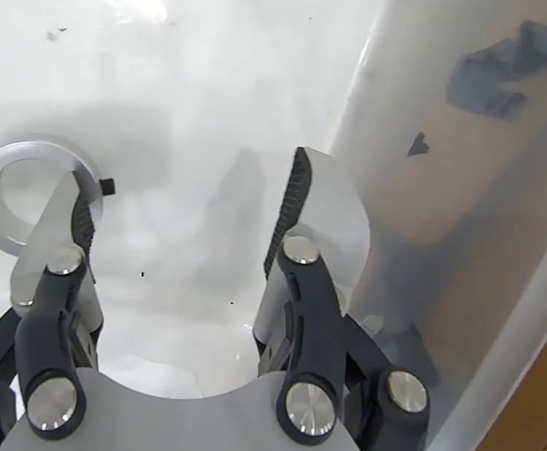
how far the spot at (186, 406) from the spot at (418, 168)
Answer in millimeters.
112

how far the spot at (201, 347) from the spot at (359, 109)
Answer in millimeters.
139

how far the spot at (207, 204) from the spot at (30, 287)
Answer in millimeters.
88

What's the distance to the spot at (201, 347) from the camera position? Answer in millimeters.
186

